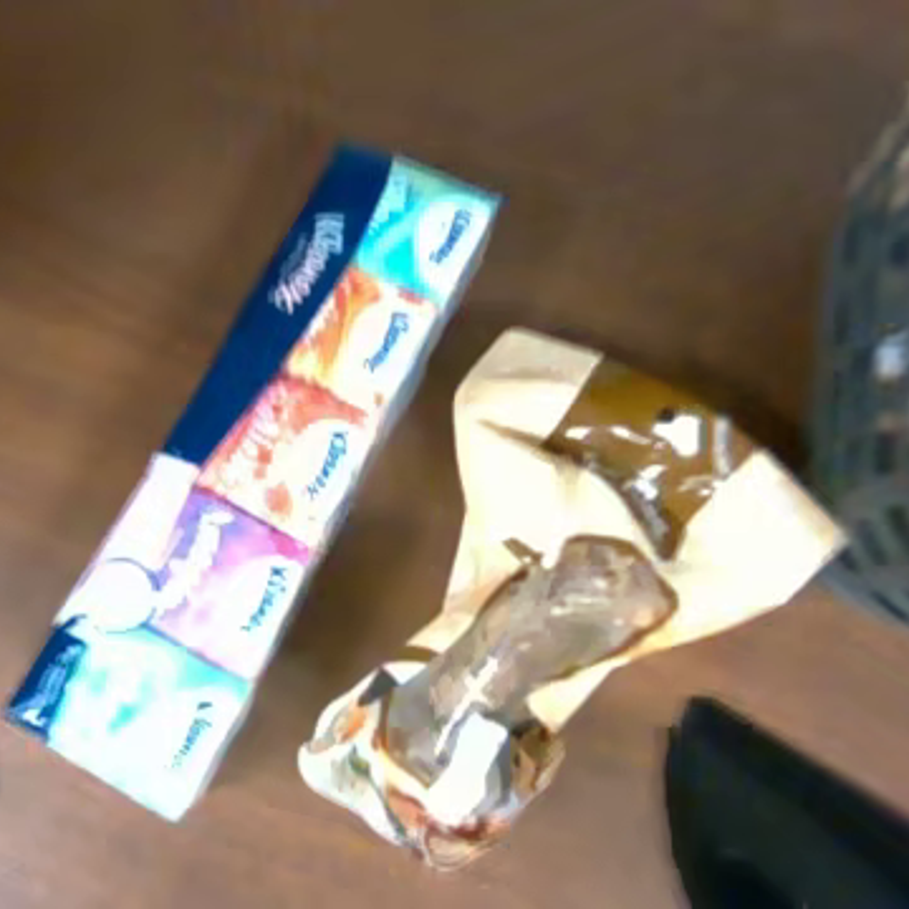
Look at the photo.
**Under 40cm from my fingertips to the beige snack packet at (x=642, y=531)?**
yes

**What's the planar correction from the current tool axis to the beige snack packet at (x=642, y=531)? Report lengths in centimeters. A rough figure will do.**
right: 11cm / down: 9cm

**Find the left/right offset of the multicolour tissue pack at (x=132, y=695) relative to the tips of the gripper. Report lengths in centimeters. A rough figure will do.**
left: 8cm

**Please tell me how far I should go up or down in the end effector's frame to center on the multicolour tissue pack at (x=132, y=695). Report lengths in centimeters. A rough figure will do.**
down: 13cm

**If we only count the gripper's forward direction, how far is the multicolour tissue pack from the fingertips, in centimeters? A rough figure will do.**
15cm

